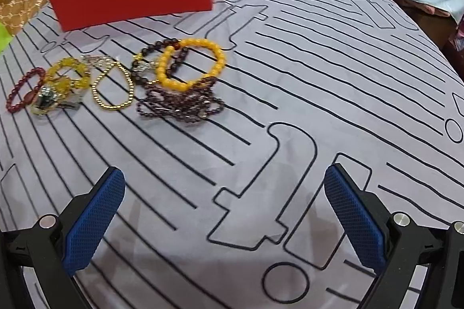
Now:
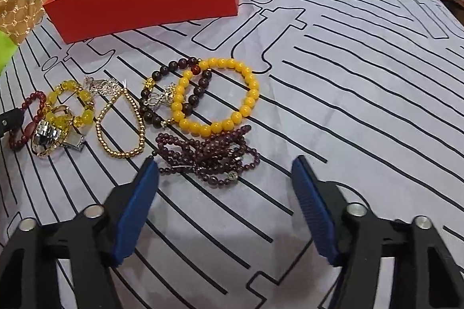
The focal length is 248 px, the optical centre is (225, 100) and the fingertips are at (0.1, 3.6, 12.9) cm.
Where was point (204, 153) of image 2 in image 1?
[180, 102]
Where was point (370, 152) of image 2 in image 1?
[316, 104]
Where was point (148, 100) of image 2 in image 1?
[137, 68]
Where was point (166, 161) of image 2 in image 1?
[150, 108]
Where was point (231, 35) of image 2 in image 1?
[205, 24]
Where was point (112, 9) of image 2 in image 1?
[108, 1]
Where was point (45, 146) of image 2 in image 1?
[44, 108]
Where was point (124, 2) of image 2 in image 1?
out of view
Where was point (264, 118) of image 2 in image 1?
[228, 79]
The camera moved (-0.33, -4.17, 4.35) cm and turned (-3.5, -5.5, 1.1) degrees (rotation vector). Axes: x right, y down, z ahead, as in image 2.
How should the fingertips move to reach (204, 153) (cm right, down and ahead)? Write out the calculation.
Match in image 1: (180, 102)
Lens distortion: small
With the camera's turn undone = (180, 102) rotated by (3.5, 5.5, -1.1) degrees = (204, 88)
Shift in y = 88 − 153 = -65 px
Pixels from centre = 88 − 100 = -12 px
Depth = (focal length × move down − pixels from centre × move ahead) / shift = (248 × (-4.17) − (-12) × 4.35) / (-65) = (-1034.16 − (-52.2)) / (-65) = -981.96 / (-65) = 15.1 cm
Right of the camera = (x − centre x) × depth / focal length = (204 − 225) × 15.1 / 248 = -1.3 cm
Down from the camera = (y − centre y) × depth / focal length = (153 − 100) × 15.1 / 248 = 3.2 cm
Offset = (right, down, depth) − fingertips = (-1.3, 3.2, 15.1) − (0.1, 3.6, 12.9) = (-1.4, -0.4, 2.2) cm
Between the fingers? no
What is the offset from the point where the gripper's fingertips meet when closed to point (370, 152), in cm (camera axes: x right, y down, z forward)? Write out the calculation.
Match in image 1: (316, 104)
Lens distortion: too large to triangulate
Estimated depth ≈ 12.9 cm
Right of the camera ≈ 8.8 cm
Down from the camera ≈ 3.2 cm
Offset = (right, down, depth) − fingertips = (8.8, 3.2, 12.9) − (0.1, 3.6, 12.9) = (8.7, -0.4, 0.0) cm
Between the fingers? no
